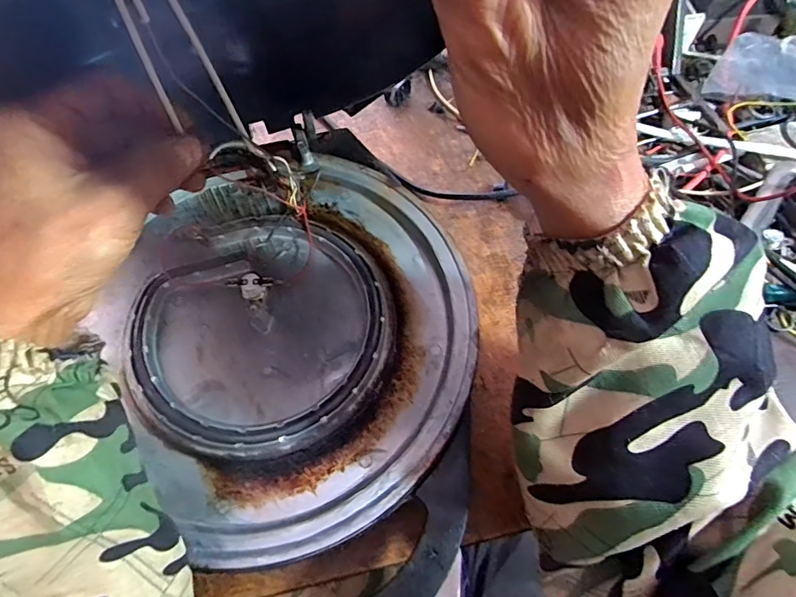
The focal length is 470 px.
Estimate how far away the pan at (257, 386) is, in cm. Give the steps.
Endpoints: (214, 179), (357, 534)
Real span ≈ 28.0 cm
Span in the image = √((357 - 214)² + (534 - 179)²) = 383 px
Depth = focal length · real span / span in the image = 470 · 28.0 / 383 = 34.4 cm
